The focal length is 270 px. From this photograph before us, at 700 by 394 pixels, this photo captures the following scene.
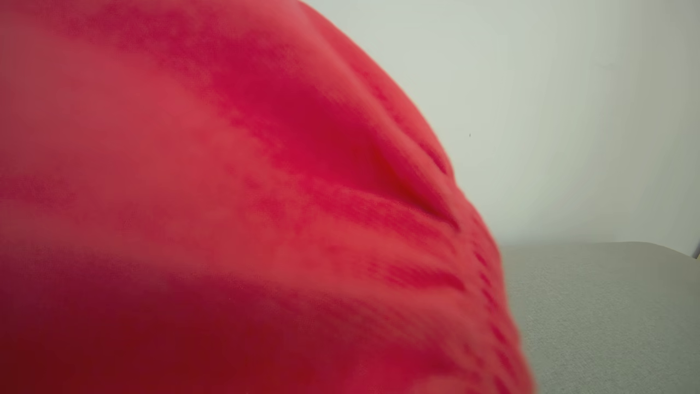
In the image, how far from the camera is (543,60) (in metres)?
0.672

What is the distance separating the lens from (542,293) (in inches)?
19.96

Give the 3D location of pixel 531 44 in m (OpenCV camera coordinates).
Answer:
(0.445, -0.430, 0.651)

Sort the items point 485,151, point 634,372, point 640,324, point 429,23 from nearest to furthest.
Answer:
point 634,372 → point 640,324 → point 429,23 → point 485,151

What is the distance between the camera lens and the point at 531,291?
1.667ft

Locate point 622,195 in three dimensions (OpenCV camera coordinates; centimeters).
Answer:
(94.0, -7.9, 90.5)

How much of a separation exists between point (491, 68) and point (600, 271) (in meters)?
0.551

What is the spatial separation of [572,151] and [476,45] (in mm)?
455

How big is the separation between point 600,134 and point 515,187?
0.293 meters

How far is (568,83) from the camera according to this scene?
0.707 metres

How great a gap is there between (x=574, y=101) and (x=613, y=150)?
9.77 inches

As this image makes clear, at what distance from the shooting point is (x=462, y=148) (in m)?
0.743

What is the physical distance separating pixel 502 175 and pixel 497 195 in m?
0.062

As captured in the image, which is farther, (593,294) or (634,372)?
(593,294)

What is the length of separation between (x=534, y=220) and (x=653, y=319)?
0.456 metres

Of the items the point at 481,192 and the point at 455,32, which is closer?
the point at 455,32

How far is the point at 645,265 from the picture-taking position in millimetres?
678

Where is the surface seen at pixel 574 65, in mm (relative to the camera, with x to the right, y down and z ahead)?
(588, -401, 688)

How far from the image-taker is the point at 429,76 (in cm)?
65.2

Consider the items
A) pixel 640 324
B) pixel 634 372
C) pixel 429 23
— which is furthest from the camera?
pixel 429 23

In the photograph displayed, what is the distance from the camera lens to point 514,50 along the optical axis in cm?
65.4

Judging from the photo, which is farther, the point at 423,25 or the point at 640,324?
the point at 423,25

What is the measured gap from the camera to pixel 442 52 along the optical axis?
0.633 metres
